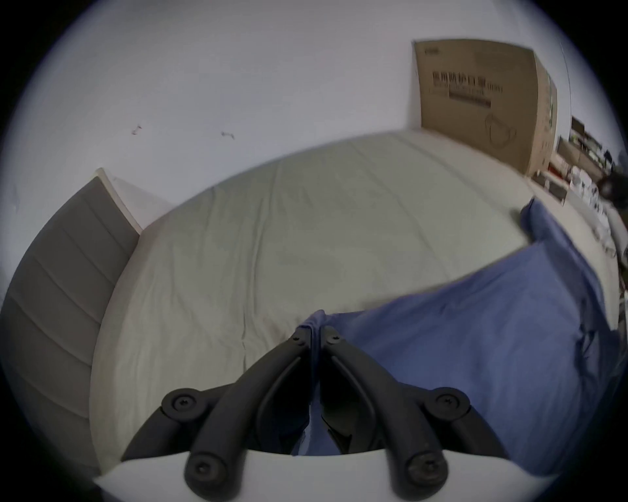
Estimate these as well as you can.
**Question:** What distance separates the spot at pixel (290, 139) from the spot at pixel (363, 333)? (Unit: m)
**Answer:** 0.746

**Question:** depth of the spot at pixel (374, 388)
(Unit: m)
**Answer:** 0.051

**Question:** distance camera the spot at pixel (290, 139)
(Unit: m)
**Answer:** 0.664

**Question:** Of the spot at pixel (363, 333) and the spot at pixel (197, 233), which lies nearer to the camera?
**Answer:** spot at pixel (363, 333)

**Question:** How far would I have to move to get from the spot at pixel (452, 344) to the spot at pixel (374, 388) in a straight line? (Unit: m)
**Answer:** 0.167

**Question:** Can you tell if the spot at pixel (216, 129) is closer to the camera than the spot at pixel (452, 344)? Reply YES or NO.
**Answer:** NO.

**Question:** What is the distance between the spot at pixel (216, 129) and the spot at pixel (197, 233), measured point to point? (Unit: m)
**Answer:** 0.437

